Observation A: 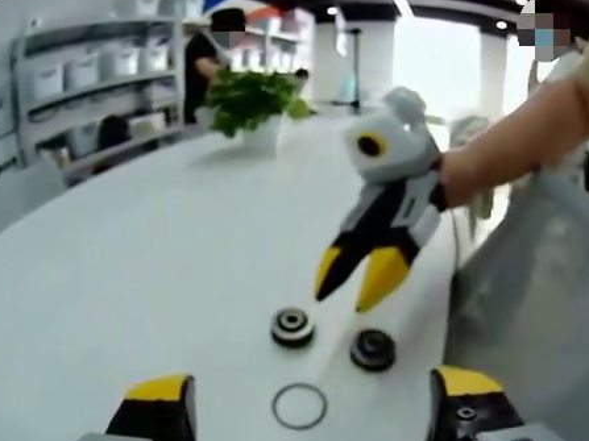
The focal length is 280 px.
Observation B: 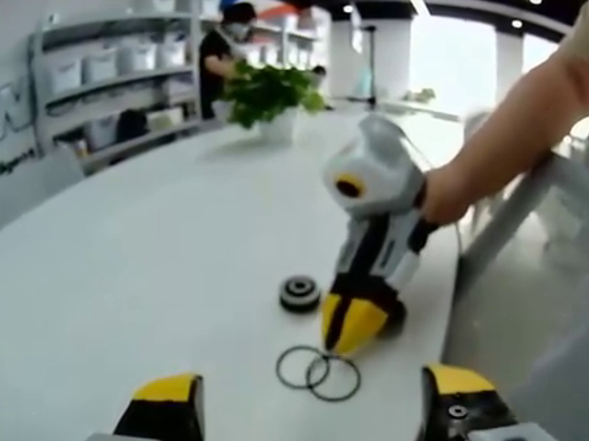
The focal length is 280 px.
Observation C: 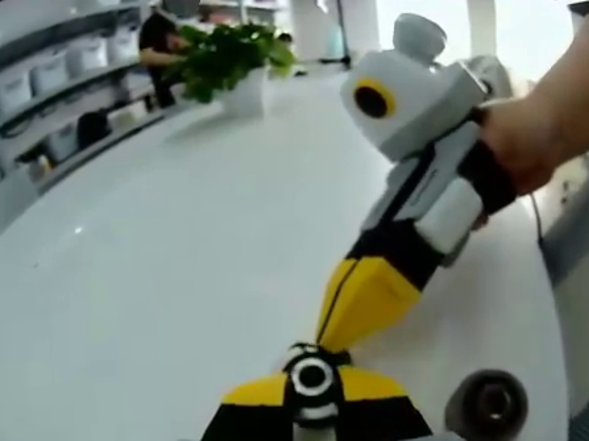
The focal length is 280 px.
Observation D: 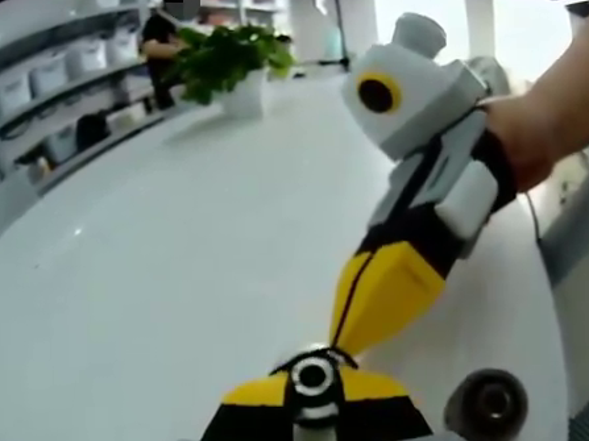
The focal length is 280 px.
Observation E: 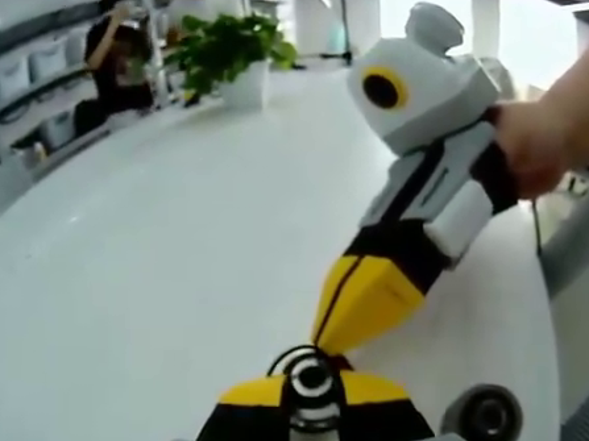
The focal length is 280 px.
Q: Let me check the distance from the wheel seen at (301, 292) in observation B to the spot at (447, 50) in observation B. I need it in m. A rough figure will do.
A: Looks like 5.4 m.
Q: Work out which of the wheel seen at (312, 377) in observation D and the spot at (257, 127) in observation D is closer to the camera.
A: The wheel seen at (312, 377) in observation D is closest.
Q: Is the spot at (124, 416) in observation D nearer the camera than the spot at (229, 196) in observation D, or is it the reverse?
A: The spot at (124, 416) in observation D is closer.
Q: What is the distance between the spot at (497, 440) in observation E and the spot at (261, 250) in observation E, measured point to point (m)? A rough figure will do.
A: Approximately 0.2 m.
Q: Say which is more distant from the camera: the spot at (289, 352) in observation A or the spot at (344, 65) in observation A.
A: Probably the spot at (344, 65) in observation A.
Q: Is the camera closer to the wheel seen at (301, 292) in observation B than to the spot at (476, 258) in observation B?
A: yes
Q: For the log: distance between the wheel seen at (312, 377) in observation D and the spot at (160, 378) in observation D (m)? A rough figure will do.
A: Roughly 0.1 m in a straight line.
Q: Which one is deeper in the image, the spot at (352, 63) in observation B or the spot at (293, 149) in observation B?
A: Looks like the spot at (352, 63) in observation B.
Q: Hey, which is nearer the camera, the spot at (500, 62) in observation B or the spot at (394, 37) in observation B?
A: It looks like the spot at (500, 62) in observation B is nearer.
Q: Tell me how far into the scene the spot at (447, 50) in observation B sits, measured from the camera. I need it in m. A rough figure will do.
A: It's about 3.7 m away.
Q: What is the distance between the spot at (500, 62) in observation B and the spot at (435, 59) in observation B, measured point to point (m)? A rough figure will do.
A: It's about 1.2 m.
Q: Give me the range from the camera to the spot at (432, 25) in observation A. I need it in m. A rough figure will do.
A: Somewhere near 3.7 m.
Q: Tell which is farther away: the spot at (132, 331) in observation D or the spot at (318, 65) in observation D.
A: The spot at (318, 65) in observation D, by depth.
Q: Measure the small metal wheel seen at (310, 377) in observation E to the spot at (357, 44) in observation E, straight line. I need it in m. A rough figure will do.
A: It's about 5.2 m.
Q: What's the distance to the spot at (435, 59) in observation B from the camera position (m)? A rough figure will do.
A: 3.9 m from the camera.
